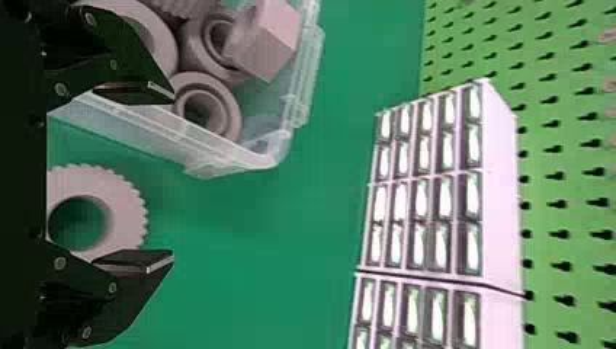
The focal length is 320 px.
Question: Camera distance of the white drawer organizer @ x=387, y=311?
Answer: 49.7cm.

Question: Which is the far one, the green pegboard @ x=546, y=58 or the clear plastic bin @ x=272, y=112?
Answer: The green pegboard.

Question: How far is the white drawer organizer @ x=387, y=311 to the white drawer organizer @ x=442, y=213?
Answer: 17.9cm.

